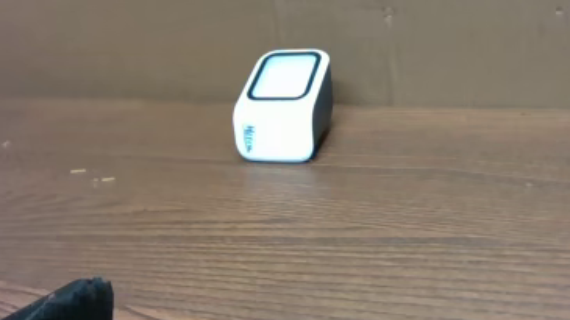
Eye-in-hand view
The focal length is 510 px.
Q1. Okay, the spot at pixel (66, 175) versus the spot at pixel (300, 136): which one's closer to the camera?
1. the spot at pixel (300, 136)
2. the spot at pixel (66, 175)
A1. 1. the spot at pixel (300, 136)

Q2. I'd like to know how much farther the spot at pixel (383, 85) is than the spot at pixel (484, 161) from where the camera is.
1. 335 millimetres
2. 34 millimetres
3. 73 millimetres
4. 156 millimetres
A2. 4. 156 millimetres

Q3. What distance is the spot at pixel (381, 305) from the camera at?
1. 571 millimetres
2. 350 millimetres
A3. 2. 350 millimetres

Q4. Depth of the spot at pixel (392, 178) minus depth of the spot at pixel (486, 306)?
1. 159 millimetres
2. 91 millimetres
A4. 1. 159 millimetres

